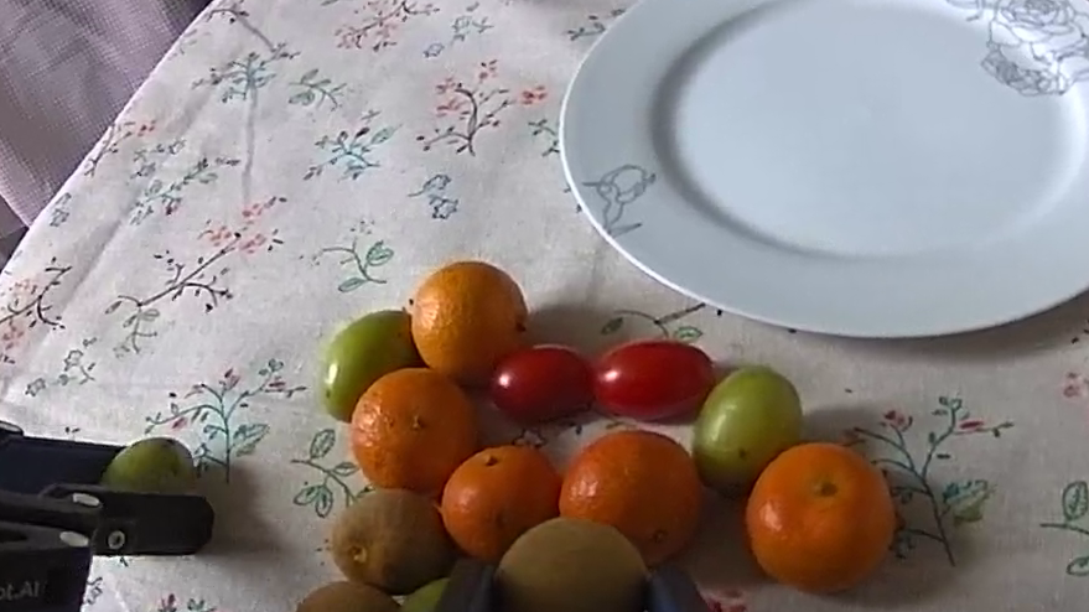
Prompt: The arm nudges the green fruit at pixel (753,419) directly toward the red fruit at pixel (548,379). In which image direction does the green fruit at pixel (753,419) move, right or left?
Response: left

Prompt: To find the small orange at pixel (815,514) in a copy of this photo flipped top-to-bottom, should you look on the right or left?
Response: right

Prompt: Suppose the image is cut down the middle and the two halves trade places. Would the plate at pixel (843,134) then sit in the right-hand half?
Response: no

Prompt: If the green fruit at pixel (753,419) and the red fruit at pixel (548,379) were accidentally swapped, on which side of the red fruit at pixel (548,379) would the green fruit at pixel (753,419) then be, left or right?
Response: left

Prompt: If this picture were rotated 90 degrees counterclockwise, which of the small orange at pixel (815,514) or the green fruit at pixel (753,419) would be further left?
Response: the green fruit

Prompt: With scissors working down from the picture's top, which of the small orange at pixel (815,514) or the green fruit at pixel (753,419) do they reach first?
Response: the green fruit

